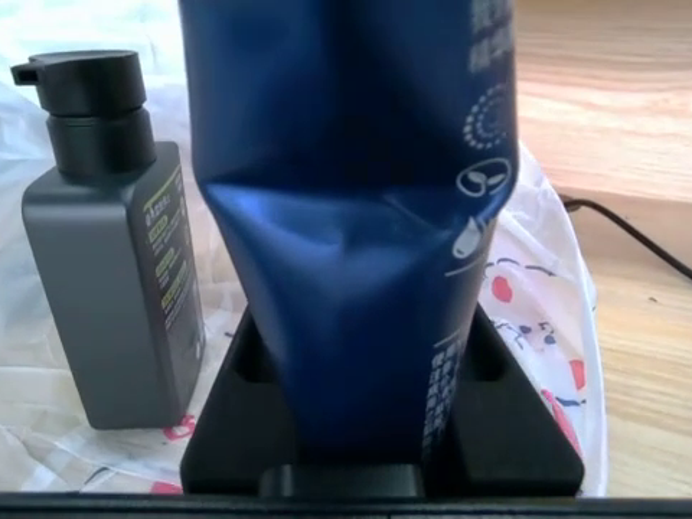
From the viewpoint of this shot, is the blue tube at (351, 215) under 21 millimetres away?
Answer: no
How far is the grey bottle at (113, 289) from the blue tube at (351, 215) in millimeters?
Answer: ~117 millimetres
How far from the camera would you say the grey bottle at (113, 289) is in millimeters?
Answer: Approximately 143 millimetres.
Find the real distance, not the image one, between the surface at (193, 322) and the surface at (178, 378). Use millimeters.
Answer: My estimate is 23 millimetres.
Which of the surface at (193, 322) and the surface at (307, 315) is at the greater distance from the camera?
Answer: The surface at (193, 322) is farther.
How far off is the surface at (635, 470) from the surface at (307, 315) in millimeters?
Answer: roughly 182 millimetres
